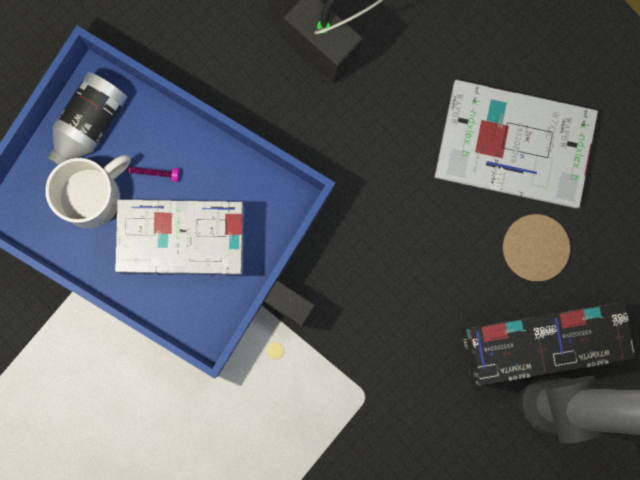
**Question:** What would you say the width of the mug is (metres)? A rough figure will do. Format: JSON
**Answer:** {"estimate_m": 0.1}

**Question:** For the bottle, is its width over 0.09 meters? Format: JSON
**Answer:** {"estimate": false}

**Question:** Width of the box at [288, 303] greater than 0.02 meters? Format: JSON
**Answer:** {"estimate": true}

